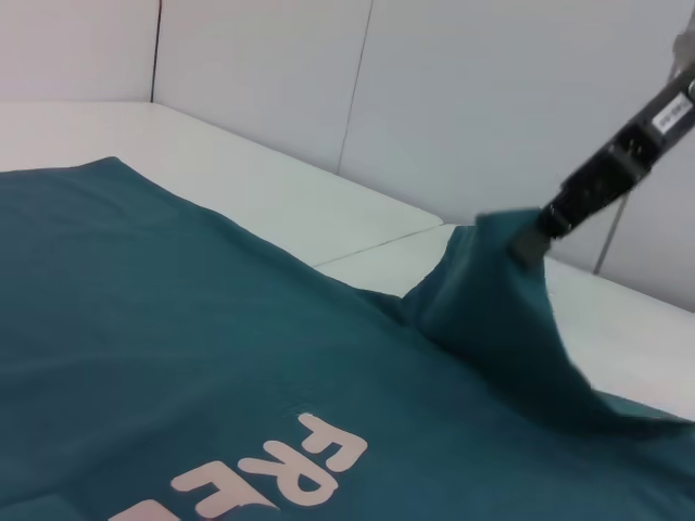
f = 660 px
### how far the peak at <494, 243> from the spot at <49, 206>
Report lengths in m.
0.416 m

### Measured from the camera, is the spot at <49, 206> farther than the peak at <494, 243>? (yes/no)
Yes

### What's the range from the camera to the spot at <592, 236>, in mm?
779 mm

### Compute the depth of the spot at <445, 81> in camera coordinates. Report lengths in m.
0.842 m

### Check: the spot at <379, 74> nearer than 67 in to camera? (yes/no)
Yes

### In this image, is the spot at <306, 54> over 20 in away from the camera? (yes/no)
Yes

